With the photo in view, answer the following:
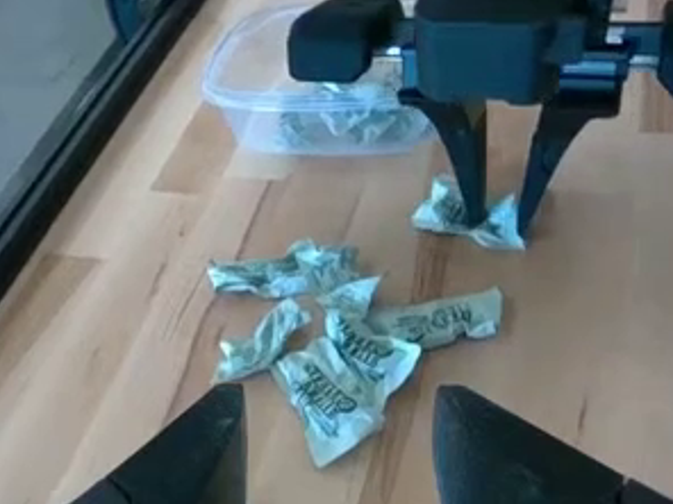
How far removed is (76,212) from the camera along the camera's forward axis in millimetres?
434

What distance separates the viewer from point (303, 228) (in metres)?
0.386

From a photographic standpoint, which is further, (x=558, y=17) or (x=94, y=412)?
(x=94, y=412)

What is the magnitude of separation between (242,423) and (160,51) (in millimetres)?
483

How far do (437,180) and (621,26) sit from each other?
0.374ft

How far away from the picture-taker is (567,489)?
0.073 m

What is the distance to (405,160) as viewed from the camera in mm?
405

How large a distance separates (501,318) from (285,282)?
4.03 inches

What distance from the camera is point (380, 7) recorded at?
32.5 centimetres

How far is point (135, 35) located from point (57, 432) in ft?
1.040

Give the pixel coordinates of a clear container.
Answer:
[314,89]

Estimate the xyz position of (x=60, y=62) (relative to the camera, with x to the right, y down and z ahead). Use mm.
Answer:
(-897, -614, 2343)

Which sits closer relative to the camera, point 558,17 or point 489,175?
point 558,17

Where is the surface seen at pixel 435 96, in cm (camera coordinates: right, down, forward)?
(3.4, -5.4, 26.6)

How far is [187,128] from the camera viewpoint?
46.8cm

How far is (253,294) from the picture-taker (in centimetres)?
36.1

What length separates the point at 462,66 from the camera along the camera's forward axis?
253 mm

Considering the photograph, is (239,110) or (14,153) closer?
(239,110)
